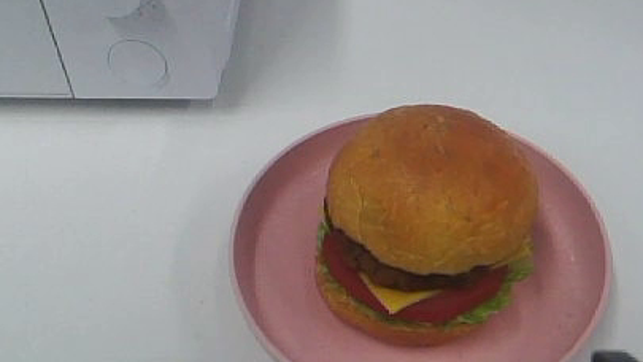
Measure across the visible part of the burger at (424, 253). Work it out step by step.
Real span ≈ 12.0 cm
Endpoints: (417, 344), (436, 105)
Apparent span = sqrt((436 - 417)^2 + (344 - 105)^2) = 240 px
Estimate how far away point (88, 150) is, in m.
0.51
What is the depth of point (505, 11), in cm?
63.7
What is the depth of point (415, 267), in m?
0.36
